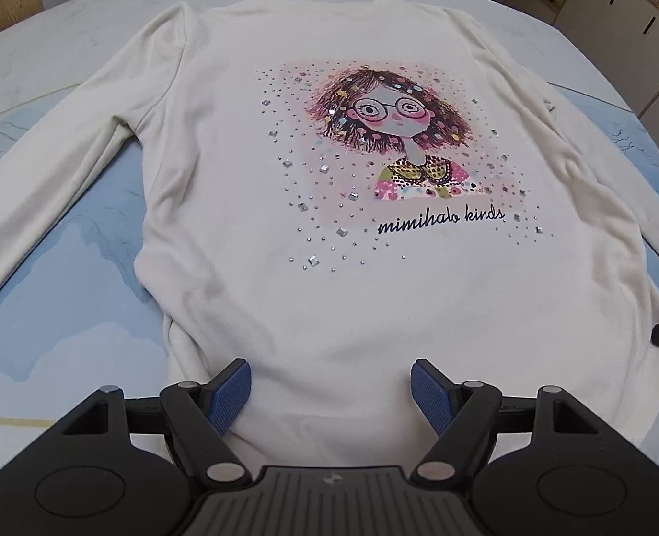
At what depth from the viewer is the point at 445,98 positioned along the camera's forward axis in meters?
0.274

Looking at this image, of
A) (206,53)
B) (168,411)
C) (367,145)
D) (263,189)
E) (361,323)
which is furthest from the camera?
(206,53)

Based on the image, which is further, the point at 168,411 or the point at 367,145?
the point at 367,145

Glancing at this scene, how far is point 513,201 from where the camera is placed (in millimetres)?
229

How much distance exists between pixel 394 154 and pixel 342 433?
17.3 centimetres

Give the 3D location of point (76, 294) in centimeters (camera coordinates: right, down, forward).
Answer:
(-14.0, 1.3, 16.4)

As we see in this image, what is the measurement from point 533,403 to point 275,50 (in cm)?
32.2

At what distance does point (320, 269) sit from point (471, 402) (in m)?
0.113

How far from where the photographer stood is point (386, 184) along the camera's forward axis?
0.708ft

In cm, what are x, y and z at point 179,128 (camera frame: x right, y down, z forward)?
(-9.6, -9.0, 20.6)

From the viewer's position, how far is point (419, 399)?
131 millimetres

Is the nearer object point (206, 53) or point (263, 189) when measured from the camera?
point (263, 189)

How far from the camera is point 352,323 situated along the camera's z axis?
176 mm

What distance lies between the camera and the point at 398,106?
0.256 m

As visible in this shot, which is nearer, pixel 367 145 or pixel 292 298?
pixel 292 298

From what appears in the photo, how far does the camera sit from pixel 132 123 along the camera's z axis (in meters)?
0.203

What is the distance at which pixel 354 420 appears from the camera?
0.154 meters

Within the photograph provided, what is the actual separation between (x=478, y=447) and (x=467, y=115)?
0.901 ft

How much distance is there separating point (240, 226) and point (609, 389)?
249mm

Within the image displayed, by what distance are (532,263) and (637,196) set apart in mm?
228

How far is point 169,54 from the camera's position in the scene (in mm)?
251

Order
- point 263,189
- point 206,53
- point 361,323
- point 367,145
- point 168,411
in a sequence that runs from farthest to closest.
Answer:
point 206,53 → point 367,145 → point 263,189 → point 361,323 → point 168,411

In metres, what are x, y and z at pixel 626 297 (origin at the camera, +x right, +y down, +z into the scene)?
(0.222, 0.019, 0.203)
